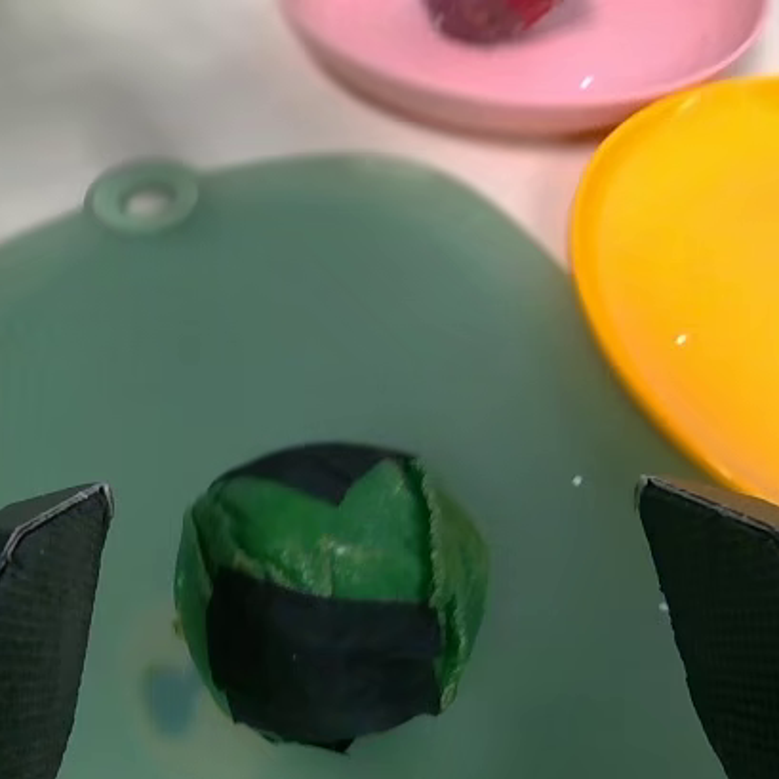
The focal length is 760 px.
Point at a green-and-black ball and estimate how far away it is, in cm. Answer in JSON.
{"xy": [330, 591], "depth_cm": 12.8}
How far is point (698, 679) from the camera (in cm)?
8.6
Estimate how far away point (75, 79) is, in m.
0.288
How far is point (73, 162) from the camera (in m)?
0.261
